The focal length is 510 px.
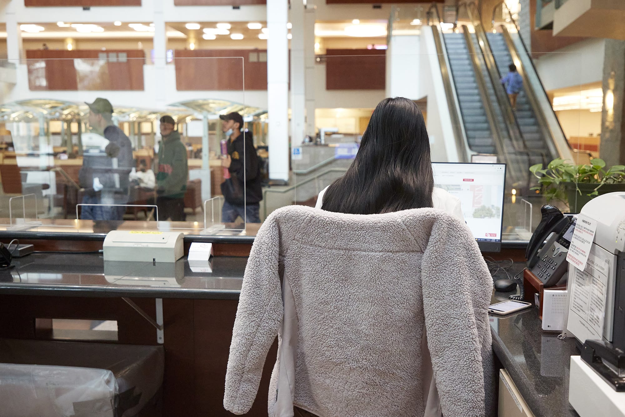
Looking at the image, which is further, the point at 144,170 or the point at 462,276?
the point at 144,170

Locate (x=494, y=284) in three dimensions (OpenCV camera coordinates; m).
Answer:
(0.71, 0.30, 2.00)

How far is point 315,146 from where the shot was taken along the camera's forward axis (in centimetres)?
532

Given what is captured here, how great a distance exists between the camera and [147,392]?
2.29 metres

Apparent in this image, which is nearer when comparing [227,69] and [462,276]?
[462,276]

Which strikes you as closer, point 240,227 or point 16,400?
point 16,400

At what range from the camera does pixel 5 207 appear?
3139 millimetres

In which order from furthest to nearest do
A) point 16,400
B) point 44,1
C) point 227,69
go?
1. point 44,1
2. point 227,69
3. point 16,400

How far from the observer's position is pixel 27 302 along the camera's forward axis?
106 inches

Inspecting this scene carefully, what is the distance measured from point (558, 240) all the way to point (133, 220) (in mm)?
2830

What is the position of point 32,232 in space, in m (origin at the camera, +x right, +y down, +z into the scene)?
(-1.47, 0.13, 2.68)

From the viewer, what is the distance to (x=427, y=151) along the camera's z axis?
138 centimetres

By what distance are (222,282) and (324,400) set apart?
89 centimetres

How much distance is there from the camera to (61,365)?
225 centimetres

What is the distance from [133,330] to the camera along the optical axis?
8.58 ft

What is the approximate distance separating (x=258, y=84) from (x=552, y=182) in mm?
7138

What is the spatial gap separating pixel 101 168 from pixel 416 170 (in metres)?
3.00

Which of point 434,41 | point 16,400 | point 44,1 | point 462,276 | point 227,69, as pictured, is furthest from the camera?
point 44,1

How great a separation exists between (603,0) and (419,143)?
569 centimetres

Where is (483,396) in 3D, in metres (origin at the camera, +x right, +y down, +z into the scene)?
(0.39, 0.43, 1.16)

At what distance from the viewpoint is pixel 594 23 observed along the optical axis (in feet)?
20.9

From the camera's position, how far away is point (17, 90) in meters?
3.48

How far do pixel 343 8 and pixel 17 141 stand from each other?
1028 centimetres
